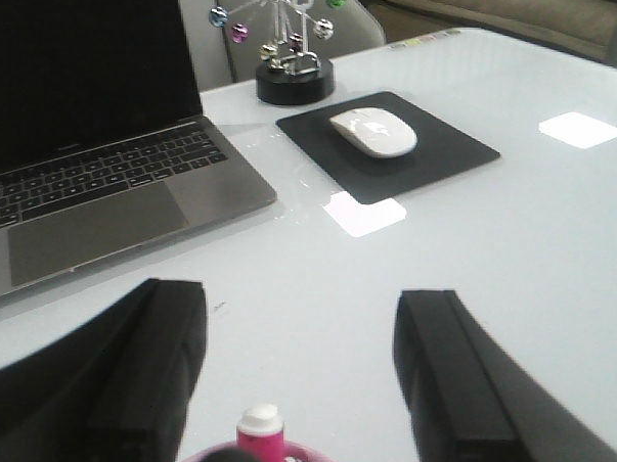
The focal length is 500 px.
Depth reading at the surface at (349, 289)?
A: 372 mm
B: 243 mm
A
Is the surface at (440, 227) or the surface at (14, 54) the nearer one?
A: the surface at (440, 227)
B: the surface at (14, 54)
A
In this picture, how far from the camera is the surface at (430, 443)?
A: 62 mm
B: 88 mm
B
Identify the one closer to the camera: the surface at (260, 249) or the surface at (381, 150).
A: the surface at (260, 249)
B: the surface at (381, 150)
A
What's the depth to the surface at (68, 200)?
A: 467 mm
B: 1959 mm
C: 4013 mm
D: 956 mm
A
what is distance between the surface at (349, 289) and the surface at (14, 54)
A: 710 mm
B: 402 mm
C: 1252 mm
D: 2207 mm
B
How far are the surface at (381, 150) and the surface at (68, 200) from each other?
A: 300 mm
B: 500 mm
A
